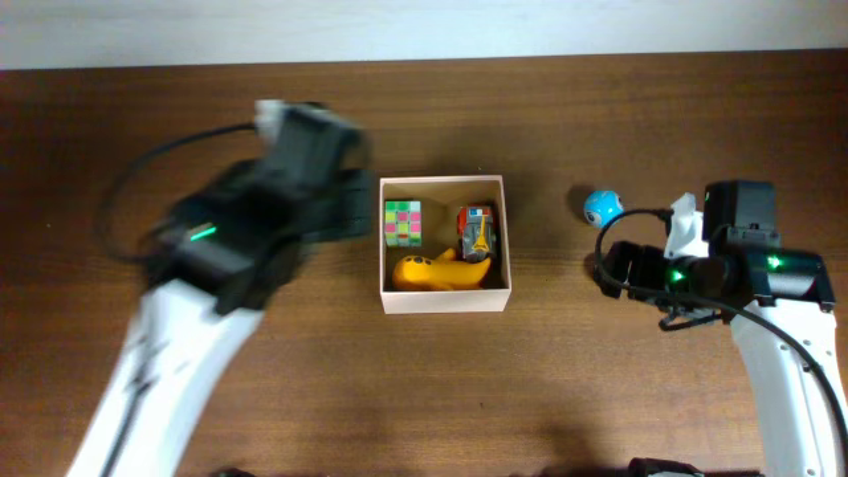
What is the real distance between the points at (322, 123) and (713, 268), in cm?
36.8
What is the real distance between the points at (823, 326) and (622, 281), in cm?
23.8
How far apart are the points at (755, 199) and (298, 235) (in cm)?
43.0
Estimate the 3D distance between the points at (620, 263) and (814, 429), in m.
0.287
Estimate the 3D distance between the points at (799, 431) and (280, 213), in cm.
40.6
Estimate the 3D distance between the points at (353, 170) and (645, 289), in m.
0.351
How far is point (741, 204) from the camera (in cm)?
57.3
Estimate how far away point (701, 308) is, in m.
0.639
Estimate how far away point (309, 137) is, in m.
0.427
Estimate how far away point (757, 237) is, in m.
0.569
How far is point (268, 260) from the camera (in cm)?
39.3
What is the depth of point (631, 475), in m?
0.706
